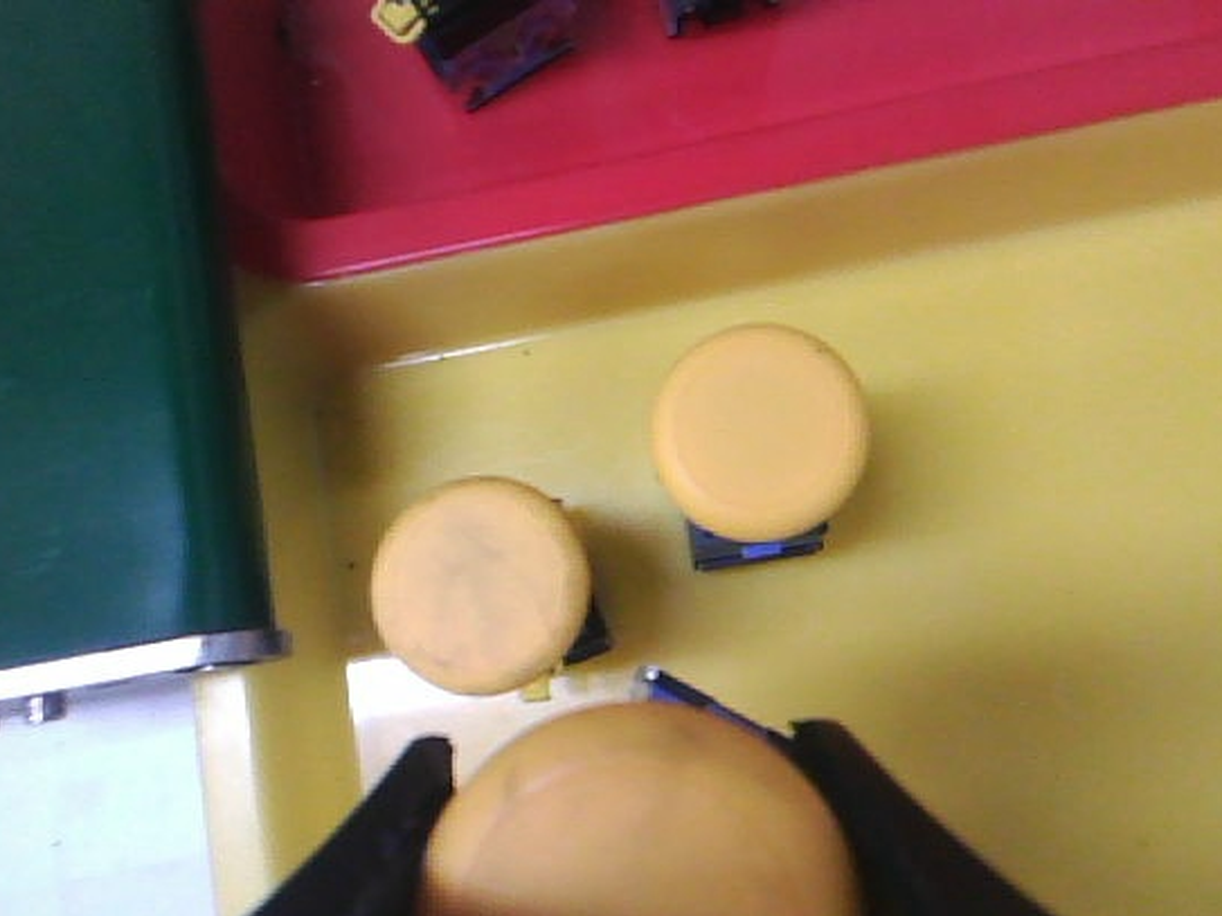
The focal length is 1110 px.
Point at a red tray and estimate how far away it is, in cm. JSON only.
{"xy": [356, 163], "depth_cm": 28.3}
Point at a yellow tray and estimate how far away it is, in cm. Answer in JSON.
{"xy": [1070, 602], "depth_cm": 25.8}
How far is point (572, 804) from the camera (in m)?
0.086
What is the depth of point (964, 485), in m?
0.263
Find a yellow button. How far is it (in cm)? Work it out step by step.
Position in the image: (761, 421)
Edges: (760, 325), (760, 541)
Apparent size = 541 - 325 = 216 px
Physical size ≈ 3.8 cm
Distance from the camera = focal length * physical size / apparent size = 1110 * 3.8 / 216 = 19.5 cm
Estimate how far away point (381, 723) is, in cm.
26.6
